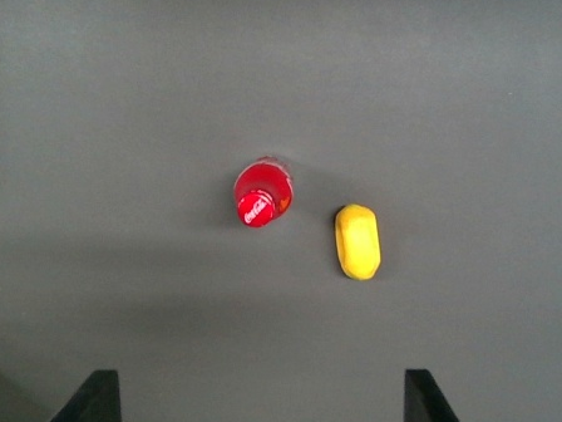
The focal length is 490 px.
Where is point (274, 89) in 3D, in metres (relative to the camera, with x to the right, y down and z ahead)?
(-0.007, -0.129, 0.516)

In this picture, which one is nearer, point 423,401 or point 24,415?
point 423,401

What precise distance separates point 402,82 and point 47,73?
1.244 feet

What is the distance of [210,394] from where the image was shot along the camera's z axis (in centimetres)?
58.5

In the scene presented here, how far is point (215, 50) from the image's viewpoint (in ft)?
1.672

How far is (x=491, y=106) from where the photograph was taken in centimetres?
51.5

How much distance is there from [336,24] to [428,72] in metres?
0.109

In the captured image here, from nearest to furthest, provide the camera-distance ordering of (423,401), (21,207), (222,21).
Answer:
(423,401), (222,21), (21,207)

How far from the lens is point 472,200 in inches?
21.03

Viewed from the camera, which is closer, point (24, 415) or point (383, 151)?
point (383, 151)

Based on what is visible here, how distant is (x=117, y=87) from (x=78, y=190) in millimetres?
123

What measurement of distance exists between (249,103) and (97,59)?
16.7cm

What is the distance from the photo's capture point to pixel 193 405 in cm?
58.8

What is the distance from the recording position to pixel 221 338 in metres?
0.571

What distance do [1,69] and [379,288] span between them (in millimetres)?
479

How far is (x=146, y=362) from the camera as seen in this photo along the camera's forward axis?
0.579 metres

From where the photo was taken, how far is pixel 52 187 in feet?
1.774

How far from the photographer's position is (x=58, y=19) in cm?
50.7

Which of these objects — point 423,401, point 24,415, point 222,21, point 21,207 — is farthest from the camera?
point 24,415

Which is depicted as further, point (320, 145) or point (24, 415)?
point (24, 415)

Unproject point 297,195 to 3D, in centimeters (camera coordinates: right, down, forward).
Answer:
(1.9, -1.7, 53.7)

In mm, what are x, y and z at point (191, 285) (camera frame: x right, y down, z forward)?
(-103, 86, 559)

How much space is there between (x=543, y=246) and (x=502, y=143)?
12.9 centimetres
